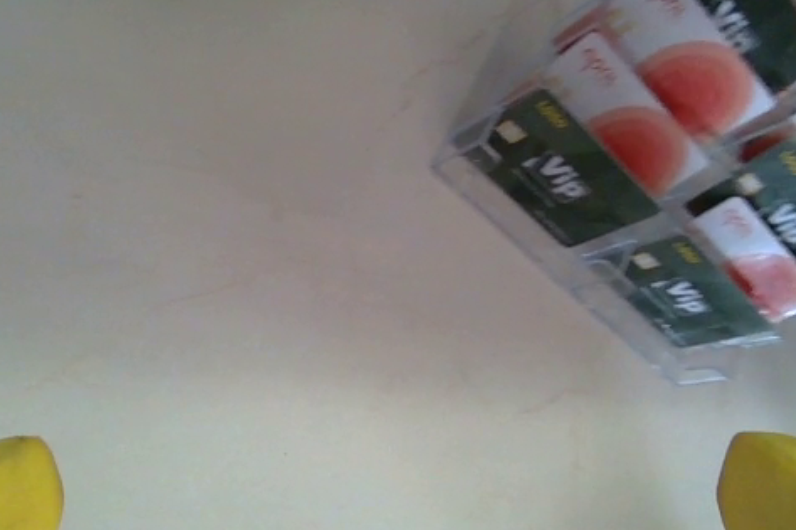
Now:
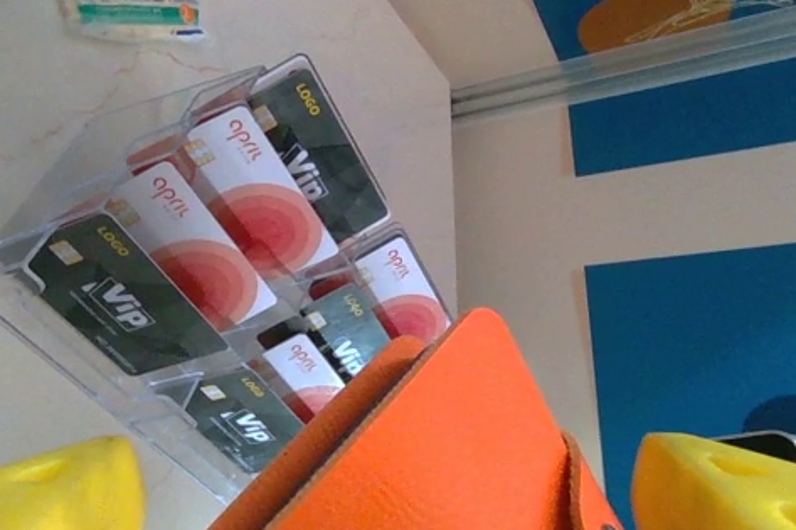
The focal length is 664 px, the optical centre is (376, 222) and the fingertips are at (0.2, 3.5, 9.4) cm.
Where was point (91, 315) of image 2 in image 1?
[531, 190]
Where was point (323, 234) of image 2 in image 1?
[754, 89]
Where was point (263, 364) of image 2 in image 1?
[694, 230]
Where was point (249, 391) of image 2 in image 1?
[683, 258]
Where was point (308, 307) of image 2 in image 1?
[742, 168]
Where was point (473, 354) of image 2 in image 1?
out of view
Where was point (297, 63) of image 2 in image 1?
out of view
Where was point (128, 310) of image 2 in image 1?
[564, 182]
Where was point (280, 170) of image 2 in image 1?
[705, 25]
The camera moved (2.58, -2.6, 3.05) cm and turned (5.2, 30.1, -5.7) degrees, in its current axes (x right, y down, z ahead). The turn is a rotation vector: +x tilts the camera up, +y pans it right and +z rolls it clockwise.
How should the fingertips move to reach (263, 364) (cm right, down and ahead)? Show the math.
In image 1: (694, 230)
Lens distortion: small
Corrected for the turn = (694, 230) rotated by (-5.2, -30.1, 5.7) degrees = (320, 300)
Shift in y = 300 - 364 = -64 px
Pixels from centre = 300 - 222 = 78 px
Depth = (focal length * move down - pixels from centre * move ahead) / shift = (664 * (-2.6) - 78 * 3.05) / (-64) = (-1726.4 - 237.9) / (-64) = -1964.3 / (-64) = 30.7 cm
Right of the camera = (x - centre x) * depth / focal length = (263 - 376) * 30.7 / 664 = -5.2 cm
Down from the camera = (y - centre y) * depth / focal length = (364 - 222) * 30.7 / 664 = 6.6 cm
From the fingertips = (right, down, depth) - fingertips = (-5.2, 6.6, 30.7) - (0.2, 3.5, 9.4) = (-5.4, 3.1, 21.3) cm
Between the fingers? no
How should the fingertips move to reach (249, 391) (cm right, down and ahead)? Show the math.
In image 1: (683, 258)
Lens distortion: small
Corrected for the turn = (683, 258) rotated by (-5.2, -30.1, 5.7) degrees = (308, 326)
Shift in y = 326 - 391 = -65 px
Pixels from centre = 326 - 222 = 104 px
Depth = (focal length * move down - pixels from centre * move ahead) / shift = (664 * (-2.6) - 104 * 3.05) / (-65) = (-1726.4 - 317.2) / (-65) = -2043.6 / (-65) = 31.4 cm
Right of the camera = (x - centre x) * depth / focal length = (249 - 376) * 31.4 / 664 = -6.0 cm
Down from the camera = (y - centre y) * depth / focal length = (391 - 222) * 31.4 / 664 = 8.0 cm
From the fingertips = (right, down, depth) - fingertips = (-6.0, 8.0, 31.4) - (0.2, 3.5, 9.4) = (-6.2, 4.5, 22.0) cm
Between the fingers? no
